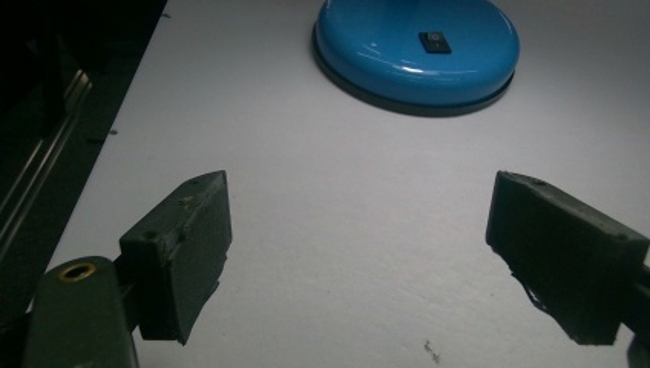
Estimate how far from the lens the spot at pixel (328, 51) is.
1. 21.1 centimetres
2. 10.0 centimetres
1. 21.1 centimetres
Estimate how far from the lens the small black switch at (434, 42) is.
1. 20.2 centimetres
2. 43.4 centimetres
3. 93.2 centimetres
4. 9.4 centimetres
1. 20.2 centimetres
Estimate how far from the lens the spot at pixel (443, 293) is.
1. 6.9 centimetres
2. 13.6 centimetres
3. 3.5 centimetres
2. 13.6 centimetres
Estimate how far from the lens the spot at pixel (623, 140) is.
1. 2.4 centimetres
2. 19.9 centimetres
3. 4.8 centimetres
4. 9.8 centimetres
2. 19.9 centimetres
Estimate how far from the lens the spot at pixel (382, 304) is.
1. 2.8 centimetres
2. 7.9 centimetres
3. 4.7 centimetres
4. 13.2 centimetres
4. 13.2 centimetres
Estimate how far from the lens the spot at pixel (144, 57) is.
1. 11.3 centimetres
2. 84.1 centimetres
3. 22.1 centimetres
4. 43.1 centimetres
3. 22.1 centimetres
